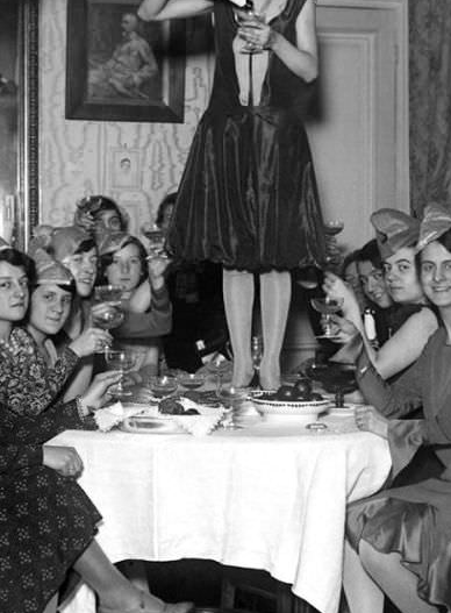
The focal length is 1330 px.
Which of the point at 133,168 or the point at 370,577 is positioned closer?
the point at 370,577

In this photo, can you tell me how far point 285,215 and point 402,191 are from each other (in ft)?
7.85

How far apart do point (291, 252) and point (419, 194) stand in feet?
6.79

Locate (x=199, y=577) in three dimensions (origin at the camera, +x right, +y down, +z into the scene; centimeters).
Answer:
(-10, 105, 516)

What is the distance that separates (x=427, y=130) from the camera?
6.36m

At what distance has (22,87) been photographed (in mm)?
6286

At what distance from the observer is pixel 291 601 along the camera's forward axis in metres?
3.98

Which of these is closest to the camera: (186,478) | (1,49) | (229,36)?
(186,478)

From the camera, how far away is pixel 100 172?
6.39 m

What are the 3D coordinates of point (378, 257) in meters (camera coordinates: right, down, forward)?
(0.55, -0.17, 4.76)

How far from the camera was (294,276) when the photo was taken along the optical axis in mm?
5961

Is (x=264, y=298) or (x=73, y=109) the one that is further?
(x=73, y=109)

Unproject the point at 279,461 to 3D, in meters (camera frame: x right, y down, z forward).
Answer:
(0.15, 0.42, 3.60)

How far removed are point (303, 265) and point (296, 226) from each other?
135 millimetres

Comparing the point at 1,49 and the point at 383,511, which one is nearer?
the point at 383,511

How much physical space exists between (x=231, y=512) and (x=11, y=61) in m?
3.33

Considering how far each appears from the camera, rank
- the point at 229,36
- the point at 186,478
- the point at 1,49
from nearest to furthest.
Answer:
the point at 186,478
the point at 229,36
the point at 1,49

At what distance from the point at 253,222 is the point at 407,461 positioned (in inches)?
43.2

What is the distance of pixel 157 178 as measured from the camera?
6.46 m

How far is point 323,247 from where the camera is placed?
450 cm

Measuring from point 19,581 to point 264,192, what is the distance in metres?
1.65

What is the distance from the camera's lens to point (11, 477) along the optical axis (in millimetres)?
3596

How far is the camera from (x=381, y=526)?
3658mm
